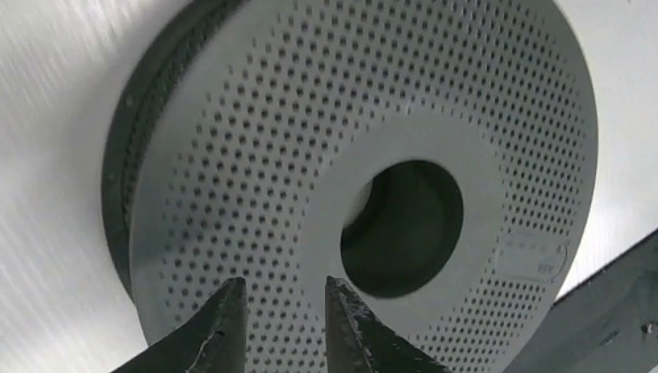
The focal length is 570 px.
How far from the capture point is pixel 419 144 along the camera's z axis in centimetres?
21.0

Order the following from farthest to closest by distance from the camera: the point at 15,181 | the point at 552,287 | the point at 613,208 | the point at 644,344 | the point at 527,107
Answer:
the point at 644,344
the point at 613,208
the point at 552,287
the point at 527,107
the point at 15,181

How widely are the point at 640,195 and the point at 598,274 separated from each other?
6.1 centimetres

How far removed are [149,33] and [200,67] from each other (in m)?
0.067

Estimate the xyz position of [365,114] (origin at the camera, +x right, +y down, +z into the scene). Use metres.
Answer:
(0.011, -0.024, 0.195)

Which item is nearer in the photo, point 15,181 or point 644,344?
point 15,181

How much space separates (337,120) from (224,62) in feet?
0.139

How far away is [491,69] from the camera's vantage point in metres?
0.218

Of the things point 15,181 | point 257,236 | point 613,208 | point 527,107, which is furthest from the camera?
point 613,208

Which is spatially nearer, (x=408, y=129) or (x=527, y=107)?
(x=408, y=129)

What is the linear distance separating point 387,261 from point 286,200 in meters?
0.078

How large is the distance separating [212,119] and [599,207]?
0.301 meters

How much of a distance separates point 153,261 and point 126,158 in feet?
0.214

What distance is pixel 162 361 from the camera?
8.5 centimetres

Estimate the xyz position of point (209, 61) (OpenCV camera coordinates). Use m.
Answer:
(-0.036, -0.036, 0.168)

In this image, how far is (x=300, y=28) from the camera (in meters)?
0.181

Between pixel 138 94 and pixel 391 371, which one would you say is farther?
pixel 138 94

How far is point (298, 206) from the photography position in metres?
0.193

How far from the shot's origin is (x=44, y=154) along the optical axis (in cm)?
21.4

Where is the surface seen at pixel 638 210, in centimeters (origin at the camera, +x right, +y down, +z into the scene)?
(21.3, 1.7, 40.9)

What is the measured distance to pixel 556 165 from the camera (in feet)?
0.816

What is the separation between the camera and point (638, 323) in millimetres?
453

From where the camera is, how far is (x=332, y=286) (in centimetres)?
13.2
